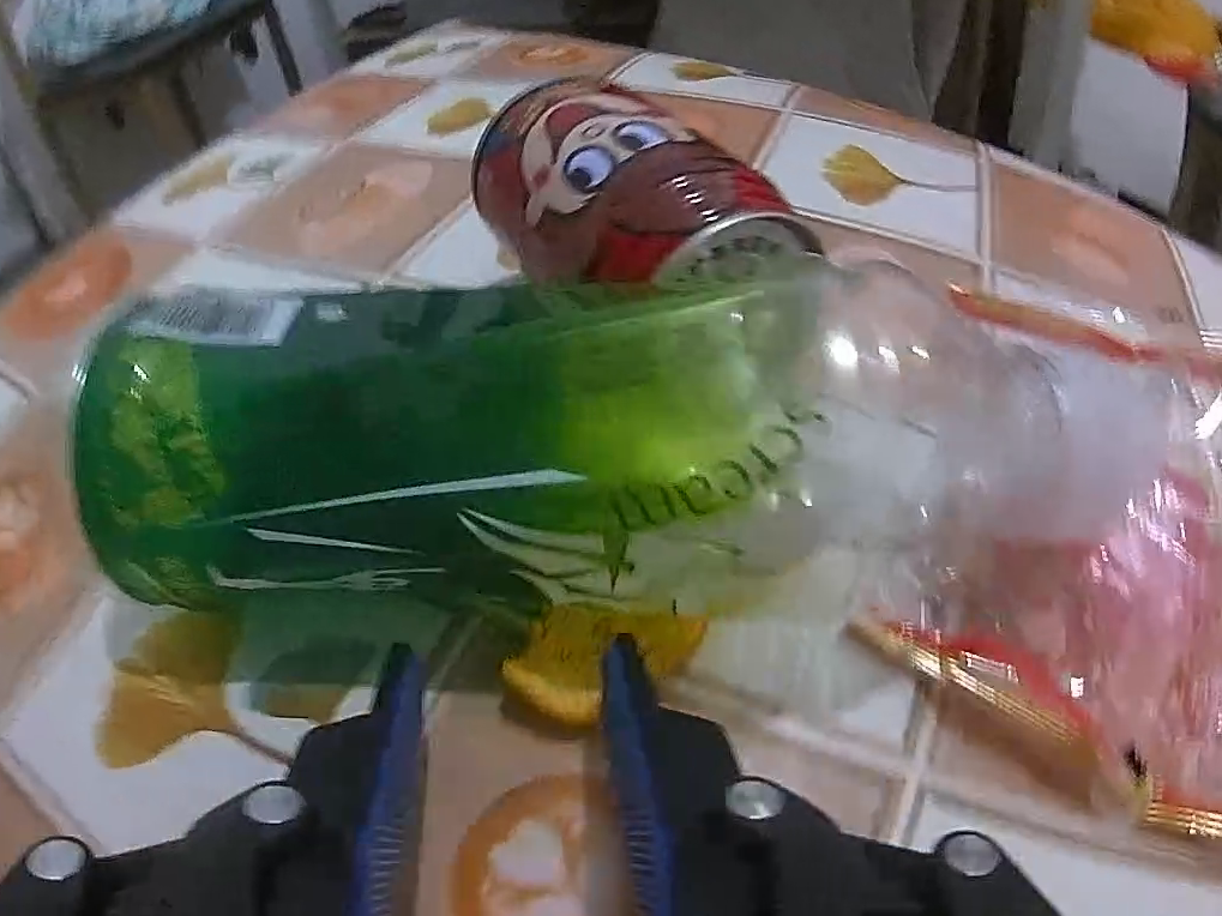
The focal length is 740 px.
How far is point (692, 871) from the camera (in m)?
0.07
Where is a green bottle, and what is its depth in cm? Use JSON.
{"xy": [517, 447], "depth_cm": 11.2}
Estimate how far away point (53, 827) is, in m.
0.14
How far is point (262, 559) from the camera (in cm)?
12.7
